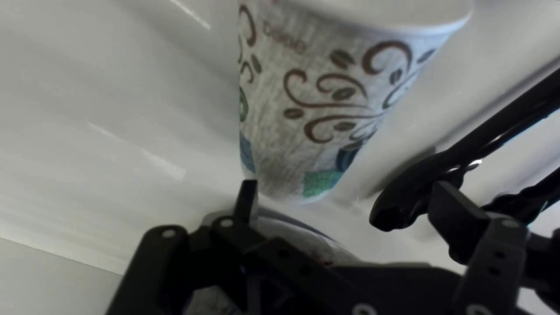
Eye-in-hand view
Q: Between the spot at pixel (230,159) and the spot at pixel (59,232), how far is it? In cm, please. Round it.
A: 17 cm
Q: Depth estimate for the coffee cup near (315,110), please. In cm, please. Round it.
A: 12 cm
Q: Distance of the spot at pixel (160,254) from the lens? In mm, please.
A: 97 mm
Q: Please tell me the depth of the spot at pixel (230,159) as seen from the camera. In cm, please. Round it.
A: 23 cm
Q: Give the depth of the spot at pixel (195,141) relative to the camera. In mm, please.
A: 217 mm
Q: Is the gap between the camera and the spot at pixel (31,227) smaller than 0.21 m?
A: No
